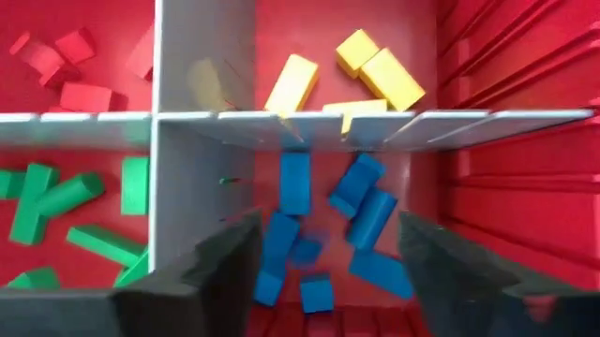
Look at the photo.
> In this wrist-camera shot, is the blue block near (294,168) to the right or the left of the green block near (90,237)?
Right
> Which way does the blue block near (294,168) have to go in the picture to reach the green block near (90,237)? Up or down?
Down
